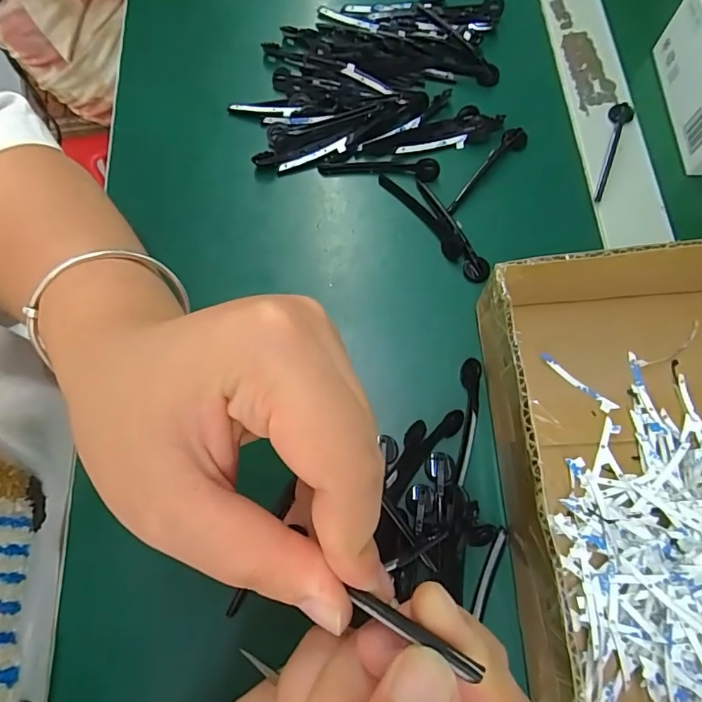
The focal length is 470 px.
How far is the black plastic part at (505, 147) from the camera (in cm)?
28.1
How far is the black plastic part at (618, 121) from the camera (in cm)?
28.5
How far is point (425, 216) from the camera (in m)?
0.273
